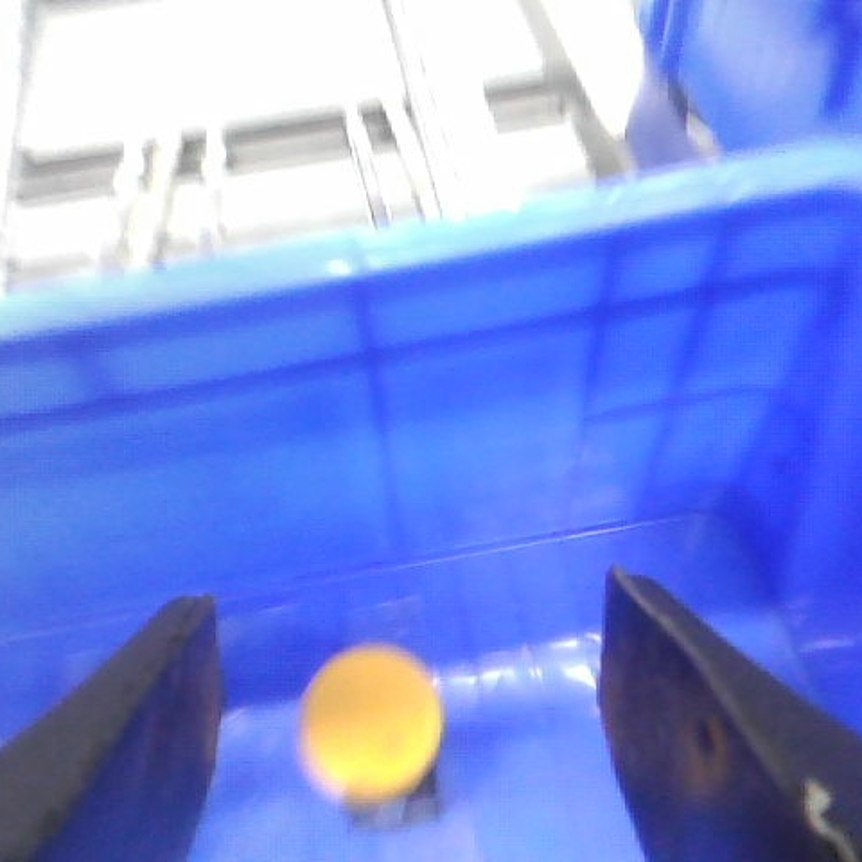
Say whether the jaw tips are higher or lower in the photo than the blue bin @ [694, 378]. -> The jaw tips are lower in the photo.
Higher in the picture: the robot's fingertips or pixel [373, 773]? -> The robot's fingertips are higher in the picture.
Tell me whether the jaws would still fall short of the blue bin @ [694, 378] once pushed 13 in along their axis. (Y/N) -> N
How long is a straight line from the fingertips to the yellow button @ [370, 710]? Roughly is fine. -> Right now, the yellow button @ [370, 710] is 5 in from the gripper tips.
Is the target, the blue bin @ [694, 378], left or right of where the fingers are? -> Relative to my fingers, the blue bin @ [694, 378] is on my right.
